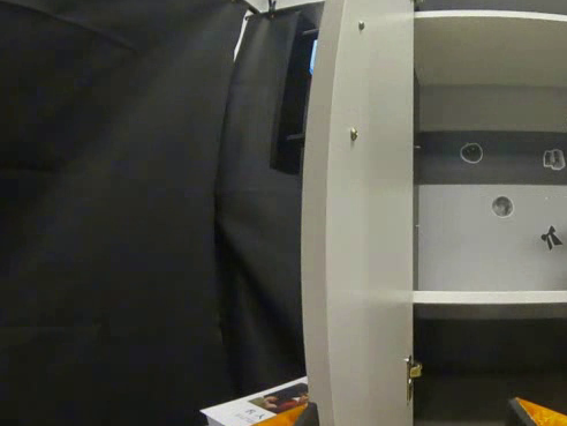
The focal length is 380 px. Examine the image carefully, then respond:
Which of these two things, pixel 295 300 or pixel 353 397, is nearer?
pixel 353 397

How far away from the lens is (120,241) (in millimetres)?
782

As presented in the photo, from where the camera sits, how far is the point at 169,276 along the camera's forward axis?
871 mm

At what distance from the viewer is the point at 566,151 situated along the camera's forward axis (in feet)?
1.788

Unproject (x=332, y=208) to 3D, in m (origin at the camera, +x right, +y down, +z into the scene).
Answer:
(0.026, -0.003, 0.193)

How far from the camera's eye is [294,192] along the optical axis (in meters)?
0.936

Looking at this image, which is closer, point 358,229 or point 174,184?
point 358,229

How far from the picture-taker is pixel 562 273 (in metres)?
0.532

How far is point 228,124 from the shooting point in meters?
1.045

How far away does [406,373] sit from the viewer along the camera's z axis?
1.166ft

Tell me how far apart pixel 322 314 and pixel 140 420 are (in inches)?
32.22

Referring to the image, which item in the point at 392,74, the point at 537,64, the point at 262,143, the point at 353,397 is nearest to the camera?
the point at 353,397

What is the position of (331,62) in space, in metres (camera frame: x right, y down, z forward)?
(0.021, -0.099, 0.200)

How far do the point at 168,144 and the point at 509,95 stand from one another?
79.4 centimetres

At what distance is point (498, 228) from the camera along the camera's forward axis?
23.59 inches

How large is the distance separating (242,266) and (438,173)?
0.559 m

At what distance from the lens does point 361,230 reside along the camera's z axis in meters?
0.240

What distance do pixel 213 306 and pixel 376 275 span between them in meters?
0.769

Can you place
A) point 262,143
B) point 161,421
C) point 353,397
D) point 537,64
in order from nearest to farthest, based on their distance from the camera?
point 353,397, point 537,64, point 161,421, point 262,143

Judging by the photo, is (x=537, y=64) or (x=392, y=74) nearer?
(x=392, y=74)

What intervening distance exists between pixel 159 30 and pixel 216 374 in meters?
1.034

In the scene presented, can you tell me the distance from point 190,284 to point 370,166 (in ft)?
2.478

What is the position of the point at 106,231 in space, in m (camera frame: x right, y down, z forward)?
(-0.406, 0.033, 0.760)
